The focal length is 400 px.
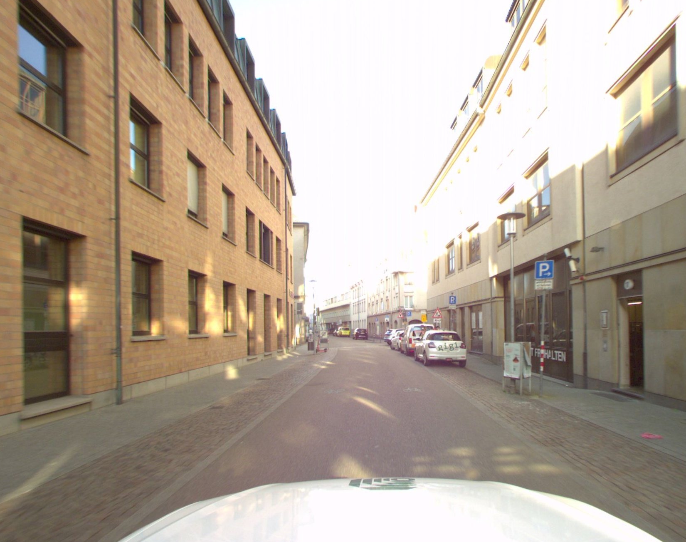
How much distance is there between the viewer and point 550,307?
44.1ft

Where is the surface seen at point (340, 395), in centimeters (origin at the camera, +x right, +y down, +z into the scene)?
(-4, 284, 903)

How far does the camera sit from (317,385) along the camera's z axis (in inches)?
434

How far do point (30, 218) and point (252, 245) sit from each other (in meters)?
13.6

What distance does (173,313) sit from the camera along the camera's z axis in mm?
12032

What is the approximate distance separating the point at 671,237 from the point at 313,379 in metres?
9.68

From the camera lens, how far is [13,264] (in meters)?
6.93

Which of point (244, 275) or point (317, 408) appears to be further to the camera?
point (244, 275)

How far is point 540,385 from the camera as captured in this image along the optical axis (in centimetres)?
1050

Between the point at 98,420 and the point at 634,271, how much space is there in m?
11.3

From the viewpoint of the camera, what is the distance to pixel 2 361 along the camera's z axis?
650 cm

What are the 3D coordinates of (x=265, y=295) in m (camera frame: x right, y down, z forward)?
(-4.24, 1.42, 22.94)

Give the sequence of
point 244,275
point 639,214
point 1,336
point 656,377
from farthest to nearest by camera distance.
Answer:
point 244,275 > point 639,214 > point 656,377 > point 1,336

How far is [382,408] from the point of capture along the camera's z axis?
7313mm

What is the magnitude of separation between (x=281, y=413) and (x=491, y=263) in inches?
566

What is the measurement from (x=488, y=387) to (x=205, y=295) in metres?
9.94

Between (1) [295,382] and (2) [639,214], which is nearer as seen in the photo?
(2) [639,214]

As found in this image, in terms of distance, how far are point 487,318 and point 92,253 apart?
16536 millimetres

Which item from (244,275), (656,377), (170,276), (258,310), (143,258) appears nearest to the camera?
(656,377)

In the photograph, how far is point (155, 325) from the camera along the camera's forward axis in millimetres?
11421

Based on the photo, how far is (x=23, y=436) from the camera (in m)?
6.32

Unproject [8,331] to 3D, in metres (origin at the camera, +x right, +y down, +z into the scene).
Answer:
(-5.17, 0.97, 6.66)
